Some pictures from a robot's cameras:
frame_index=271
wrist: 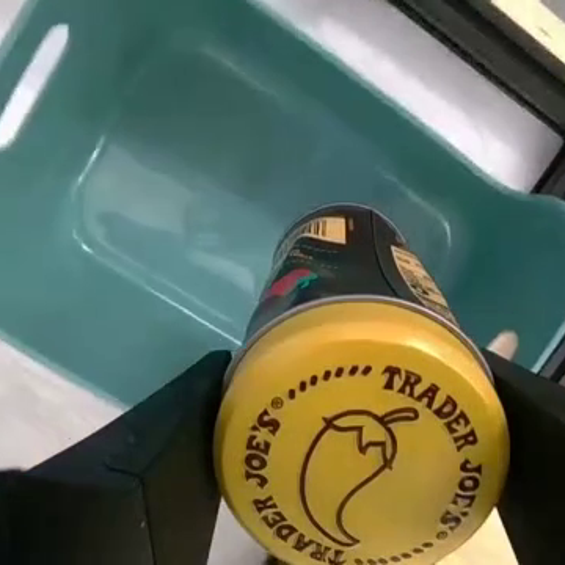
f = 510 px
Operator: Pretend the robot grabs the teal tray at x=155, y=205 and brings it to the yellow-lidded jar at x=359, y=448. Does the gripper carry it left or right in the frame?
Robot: right
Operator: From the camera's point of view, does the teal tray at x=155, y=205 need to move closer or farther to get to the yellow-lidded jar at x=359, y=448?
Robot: closer
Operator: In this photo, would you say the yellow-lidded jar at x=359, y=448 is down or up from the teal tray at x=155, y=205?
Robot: down
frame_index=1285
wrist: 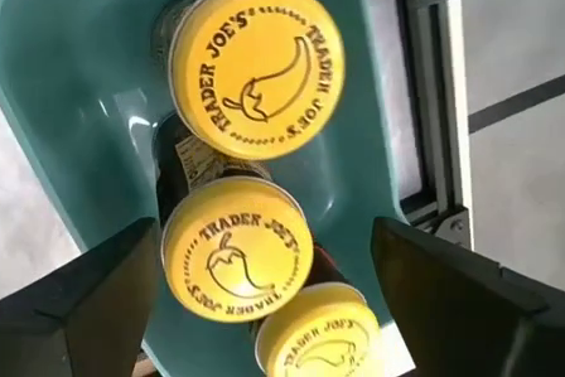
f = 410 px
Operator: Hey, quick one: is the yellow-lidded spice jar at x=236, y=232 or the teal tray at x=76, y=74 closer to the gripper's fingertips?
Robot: yellow-lidded spice jar
